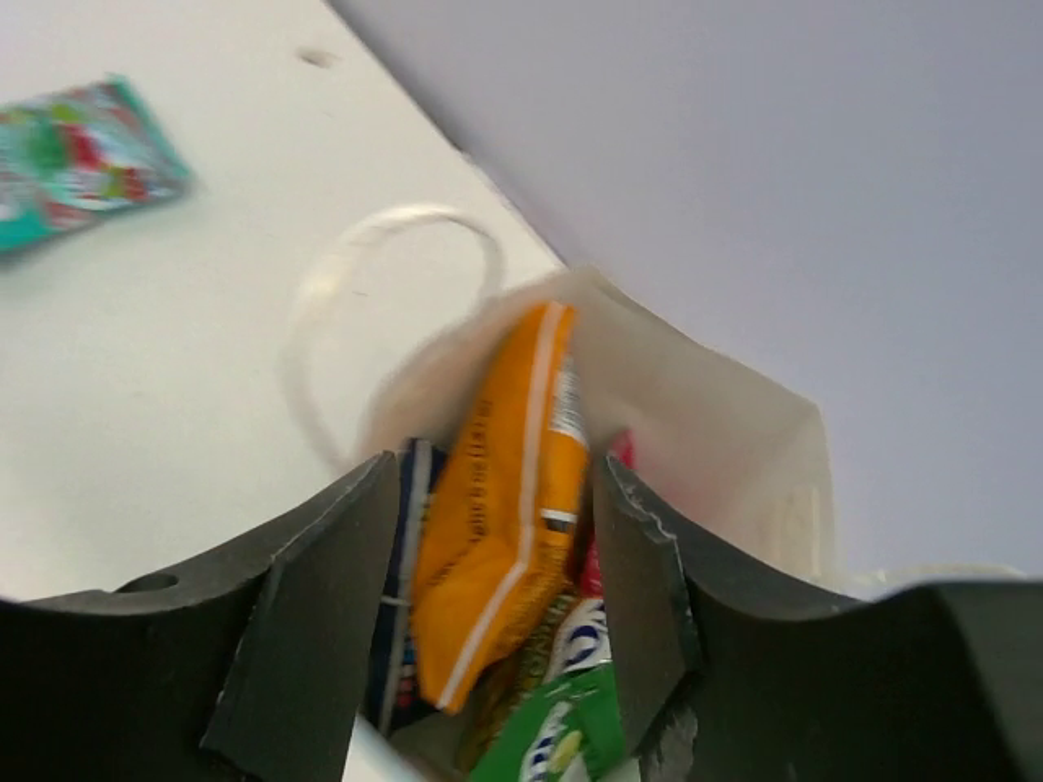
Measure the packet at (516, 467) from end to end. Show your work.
Real size: about 16.7 cm
Edges: (456, 712), (558, 303)
Size in pixels = sqrt((558 - 456)^2 + (712 - 303)^2) = 422 px
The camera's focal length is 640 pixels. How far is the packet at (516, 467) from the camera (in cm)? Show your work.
Depth = focal length * real size / size in pixels = 640 * 16.7 / 422 = 25.3 cm
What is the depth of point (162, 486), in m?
0.44
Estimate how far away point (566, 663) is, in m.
0.24
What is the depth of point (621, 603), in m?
0.11
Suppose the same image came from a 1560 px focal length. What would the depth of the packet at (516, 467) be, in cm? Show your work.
Depth = focal length * real size / size in pixels = 1560 * 16.7 / 422 = 61.7 cm
